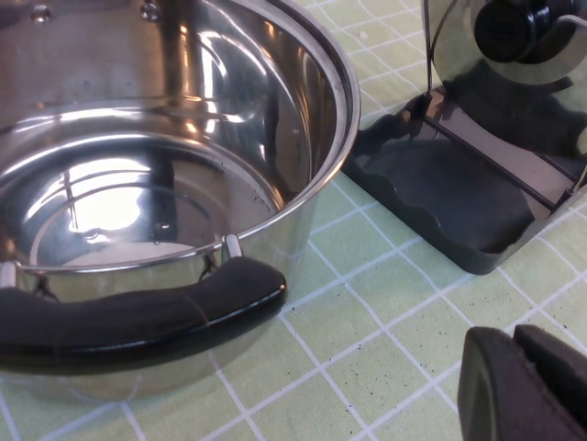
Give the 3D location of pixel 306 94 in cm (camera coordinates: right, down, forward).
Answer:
(0.9, -7.2, 30.0)

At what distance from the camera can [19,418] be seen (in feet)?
0.888

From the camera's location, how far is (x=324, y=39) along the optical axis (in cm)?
28.3

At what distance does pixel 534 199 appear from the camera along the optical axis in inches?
16.15

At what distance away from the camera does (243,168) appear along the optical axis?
1.214 ft

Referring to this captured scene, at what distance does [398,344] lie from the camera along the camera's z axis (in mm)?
321

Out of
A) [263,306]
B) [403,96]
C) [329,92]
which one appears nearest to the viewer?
[263,306]

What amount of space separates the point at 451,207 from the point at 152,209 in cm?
20.6

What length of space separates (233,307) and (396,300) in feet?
0.689

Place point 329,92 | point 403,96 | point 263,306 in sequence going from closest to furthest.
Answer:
point 263,306, point 329,92, point 403,96

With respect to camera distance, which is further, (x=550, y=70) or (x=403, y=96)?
(x=403, y=96)

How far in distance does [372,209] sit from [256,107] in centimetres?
11.4

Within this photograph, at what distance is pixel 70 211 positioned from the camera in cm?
34.9

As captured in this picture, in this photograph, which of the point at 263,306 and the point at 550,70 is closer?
the point at 263,306

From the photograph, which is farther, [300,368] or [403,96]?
[403,96]

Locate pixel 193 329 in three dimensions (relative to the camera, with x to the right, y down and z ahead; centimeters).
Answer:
(-2.5, 2.6, 14.4)

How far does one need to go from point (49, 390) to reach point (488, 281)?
265mm

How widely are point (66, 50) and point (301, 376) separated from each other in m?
0.232

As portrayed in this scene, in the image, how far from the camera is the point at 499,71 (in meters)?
0.365

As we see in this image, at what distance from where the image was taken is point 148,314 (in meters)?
0.143

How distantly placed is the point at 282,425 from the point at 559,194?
0.273 metres

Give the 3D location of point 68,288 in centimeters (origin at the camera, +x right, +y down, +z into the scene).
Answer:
(-6.9, 1.9, 17.5)

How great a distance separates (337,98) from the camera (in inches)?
10.33
